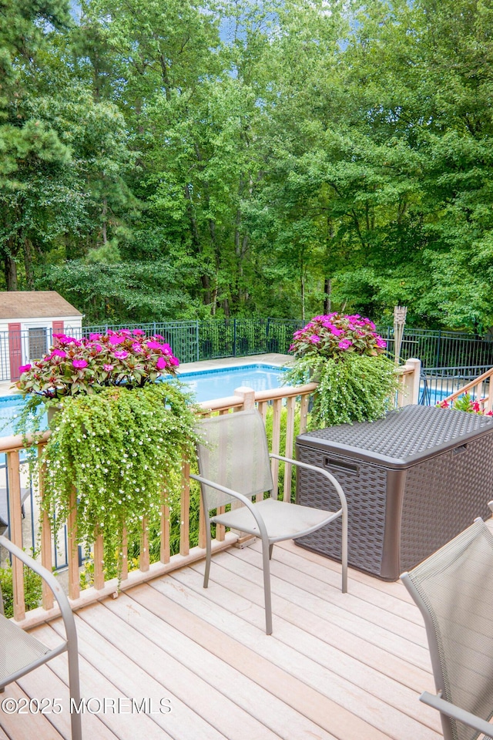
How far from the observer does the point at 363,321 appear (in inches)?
146

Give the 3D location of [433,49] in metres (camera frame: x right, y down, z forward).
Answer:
(4.39, -7.53, 12.33)

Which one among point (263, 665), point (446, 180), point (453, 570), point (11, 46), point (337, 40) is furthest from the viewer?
point (337, 40)

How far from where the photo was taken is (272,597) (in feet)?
8.16

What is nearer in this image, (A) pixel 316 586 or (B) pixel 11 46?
(A) pixel 316 586

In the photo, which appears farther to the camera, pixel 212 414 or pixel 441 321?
pixel 441 321

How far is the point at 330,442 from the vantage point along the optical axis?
9.09 feet

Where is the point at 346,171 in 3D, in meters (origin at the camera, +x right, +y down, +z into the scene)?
(2.46, -4.89, 12.93)

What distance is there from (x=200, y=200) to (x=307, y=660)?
16.9 m

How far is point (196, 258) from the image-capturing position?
17141 millimetres

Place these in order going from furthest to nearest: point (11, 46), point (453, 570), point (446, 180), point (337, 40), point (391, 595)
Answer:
point (337, 40), point (11, 46), point (446, 180), point (391, 595), point (453, 570)

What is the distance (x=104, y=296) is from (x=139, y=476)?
1406 centimetres

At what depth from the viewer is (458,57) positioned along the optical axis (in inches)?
470

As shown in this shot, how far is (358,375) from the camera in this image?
3.16 metres

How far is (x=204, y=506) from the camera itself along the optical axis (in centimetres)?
247

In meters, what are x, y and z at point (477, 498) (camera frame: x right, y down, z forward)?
(1.40, 0.78, 3.18)

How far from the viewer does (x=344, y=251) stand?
1608 cm

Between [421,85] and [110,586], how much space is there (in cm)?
1333

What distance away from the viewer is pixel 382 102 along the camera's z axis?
1308 cm

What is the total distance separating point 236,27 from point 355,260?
910 centimetres

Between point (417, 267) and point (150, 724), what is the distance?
1287cm

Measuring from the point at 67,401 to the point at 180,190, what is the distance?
1495 cm
